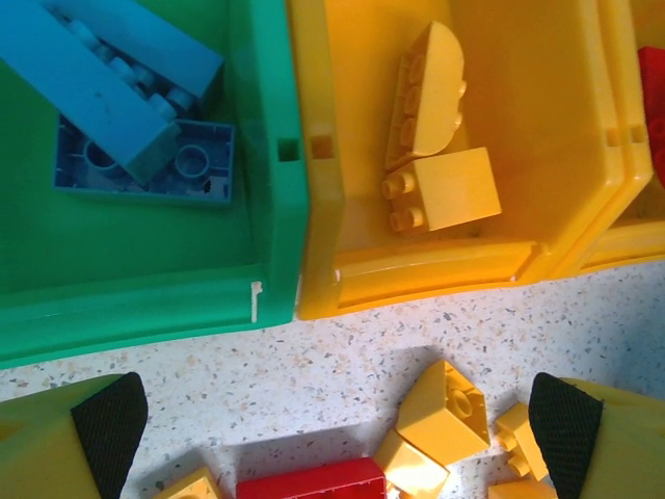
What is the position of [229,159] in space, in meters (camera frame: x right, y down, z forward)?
(-0.043, -0.037, 0.169)

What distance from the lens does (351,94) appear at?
0.660 feet

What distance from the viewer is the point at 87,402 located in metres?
0.074

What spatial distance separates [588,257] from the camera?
0.607 ft

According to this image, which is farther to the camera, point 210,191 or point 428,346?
point 428,346

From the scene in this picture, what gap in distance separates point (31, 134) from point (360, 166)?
0.467ft

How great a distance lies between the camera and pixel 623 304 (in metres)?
0.248

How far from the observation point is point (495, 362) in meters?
0.221

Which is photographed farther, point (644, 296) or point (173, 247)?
point (644, 296)

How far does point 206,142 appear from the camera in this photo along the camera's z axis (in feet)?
0.553

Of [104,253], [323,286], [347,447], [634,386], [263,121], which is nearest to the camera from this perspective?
[263,121]

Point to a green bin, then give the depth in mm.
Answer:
(156, 291), 136 mm

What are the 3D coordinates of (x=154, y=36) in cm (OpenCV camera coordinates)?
(-6.6, -7.8, 14.8)

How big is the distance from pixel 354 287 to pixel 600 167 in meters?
0.102

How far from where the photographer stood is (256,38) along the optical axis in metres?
0.113

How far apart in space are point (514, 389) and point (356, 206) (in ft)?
0.445

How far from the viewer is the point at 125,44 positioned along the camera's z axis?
0.145 m

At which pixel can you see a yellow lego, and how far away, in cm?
(447,411), 17.7 cm

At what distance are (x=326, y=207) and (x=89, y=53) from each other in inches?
3.36
